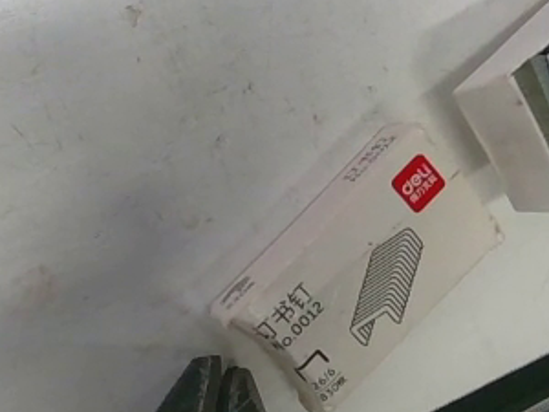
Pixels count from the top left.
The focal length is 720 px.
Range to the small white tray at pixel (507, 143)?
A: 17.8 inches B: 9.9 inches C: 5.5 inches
C
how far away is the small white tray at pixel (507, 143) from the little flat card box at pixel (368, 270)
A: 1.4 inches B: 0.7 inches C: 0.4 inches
A
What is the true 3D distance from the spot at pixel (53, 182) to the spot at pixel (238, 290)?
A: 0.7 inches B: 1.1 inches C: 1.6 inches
C
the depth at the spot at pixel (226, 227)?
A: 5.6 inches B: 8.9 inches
A
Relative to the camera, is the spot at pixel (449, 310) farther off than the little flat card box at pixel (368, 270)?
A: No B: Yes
B
